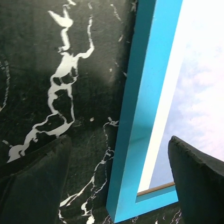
Along the gripper's pointing direction, the rail @ (137, 121) lies ahead of the fingertips by 0.9 centimetres.
The TCP must translate sideways to align with the rail @ (137, 121), by 1.4 centimetres to the right.
